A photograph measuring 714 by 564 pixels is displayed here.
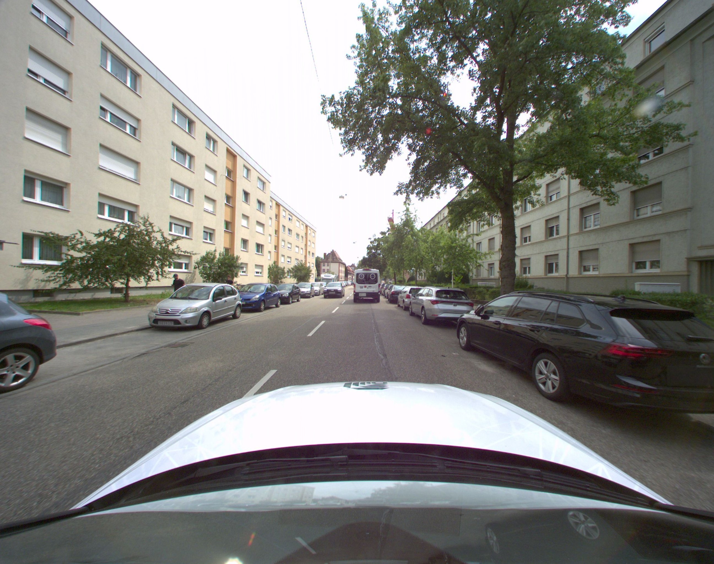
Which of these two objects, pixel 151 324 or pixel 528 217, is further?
pixel 528 217

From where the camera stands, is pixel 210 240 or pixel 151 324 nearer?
pixel 151 324

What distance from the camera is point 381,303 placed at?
1945cm

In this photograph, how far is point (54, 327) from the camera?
4459 millimetres

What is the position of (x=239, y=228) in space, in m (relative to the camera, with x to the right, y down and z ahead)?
(-13.62, -5.65, 29.73)

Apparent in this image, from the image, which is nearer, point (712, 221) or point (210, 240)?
point (712, 221)

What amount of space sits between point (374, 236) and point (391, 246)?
25.0 meters

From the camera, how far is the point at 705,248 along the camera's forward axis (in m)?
12.1

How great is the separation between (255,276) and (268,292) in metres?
20.7

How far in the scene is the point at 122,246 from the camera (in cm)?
1316

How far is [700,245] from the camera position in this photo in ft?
40.3

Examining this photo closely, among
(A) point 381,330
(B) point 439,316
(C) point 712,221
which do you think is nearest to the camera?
(A) point 381,330

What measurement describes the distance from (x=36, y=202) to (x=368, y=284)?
17.4 m

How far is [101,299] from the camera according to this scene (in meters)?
14.5

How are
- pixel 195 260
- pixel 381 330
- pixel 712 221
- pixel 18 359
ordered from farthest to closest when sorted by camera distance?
pixel 195 260 → pixel 712 221 → pixel 381 330 → pixel 18 359

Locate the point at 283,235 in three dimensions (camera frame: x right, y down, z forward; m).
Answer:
(-14.73, -8.30, 49.90)

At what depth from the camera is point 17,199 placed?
11.6 m

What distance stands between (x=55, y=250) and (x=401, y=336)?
58.7 ft

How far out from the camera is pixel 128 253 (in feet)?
41.8

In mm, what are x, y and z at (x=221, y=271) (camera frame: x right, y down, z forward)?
(-11536, -697, 21946)

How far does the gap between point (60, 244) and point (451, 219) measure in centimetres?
2091

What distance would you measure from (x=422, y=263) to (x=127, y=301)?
32971mm

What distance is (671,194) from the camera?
13.4m
